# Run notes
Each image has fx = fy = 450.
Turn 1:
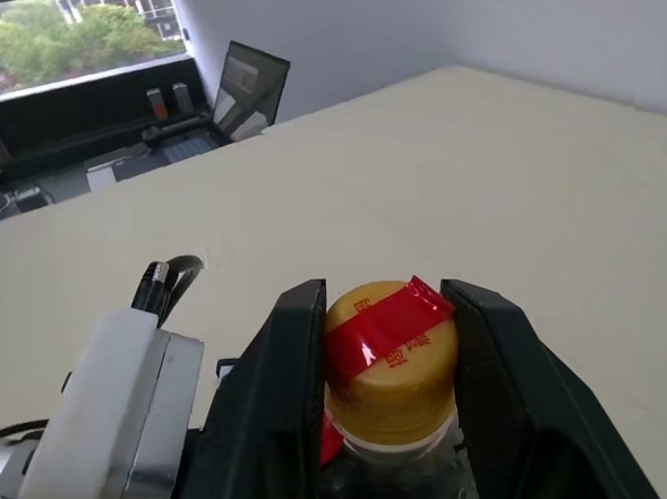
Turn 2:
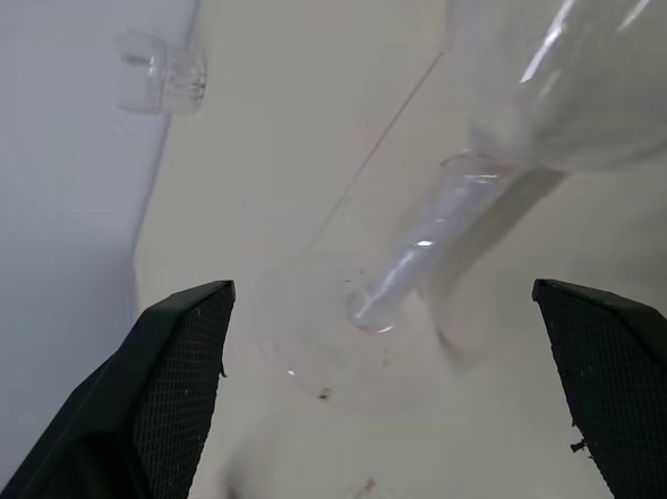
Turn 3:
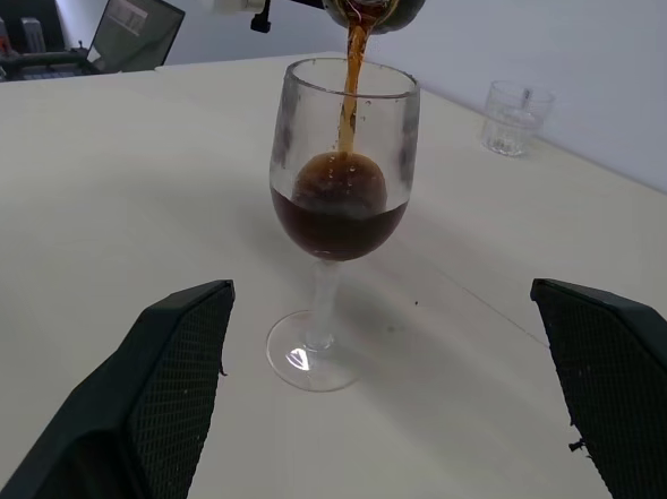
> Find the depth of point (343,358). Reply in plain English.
Seen from the camera, point (343,358) lies at a depth of 0.290 meters.
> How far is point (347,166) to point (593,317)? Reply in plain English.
distance from point (347,166) to point (593,317) is roughly 0.128 meters
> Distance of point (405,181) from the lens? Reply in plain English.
Point (405,181) sits 0.210 meters from the camera.
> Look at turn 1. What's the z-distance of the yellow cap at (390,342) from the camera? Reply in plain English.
In camera coordinates, the yellow cap at (390,342) has a depth of 0.080 meters.
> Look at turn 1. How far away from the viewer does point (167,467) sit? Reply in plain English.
The distance between the camera and point (167,467) comes out to 0.082 meters.
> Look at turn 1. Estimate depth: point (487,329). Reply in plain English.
Point (487,329) has a depth from the camera of 0.073 meters.
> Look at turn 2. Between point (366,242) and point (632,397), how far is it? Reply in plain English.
A straight line from point (632,397) to point (366,242) would be 0.145 meters long.
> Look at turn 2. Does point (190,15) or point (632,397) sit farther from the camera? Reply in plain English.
Between point (190,15) and point (632,397), the object deeper in the scene is point (190,15).
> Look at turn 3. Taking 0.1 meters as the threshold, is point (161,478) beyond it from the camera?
no
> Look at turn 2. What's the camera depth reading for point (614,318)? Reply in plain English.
Judging by eye, point (614,318) is 0.074 meters from the camera.
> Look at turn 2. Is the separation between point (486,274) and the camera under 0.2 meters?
yes
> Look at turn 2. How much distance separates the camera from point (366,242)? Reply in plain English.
The range from the camera to point (366,242) is 0.208 meters.
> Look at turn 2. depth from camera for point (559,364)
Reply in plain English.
The estimated depth of point (559,364) from the camera is 0.091 meters.
